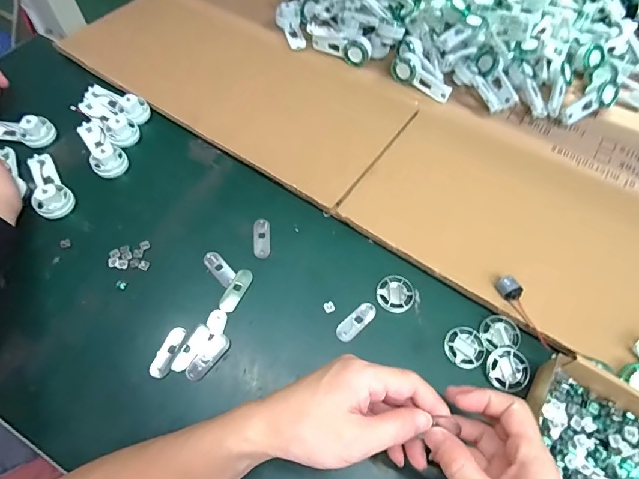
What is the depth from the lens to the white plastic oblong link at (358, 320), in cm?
41.4
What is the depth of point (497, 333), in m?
0.40
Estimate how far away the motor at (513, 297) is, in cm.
40.2
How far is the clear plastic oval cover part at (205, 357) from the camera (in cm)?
38.8
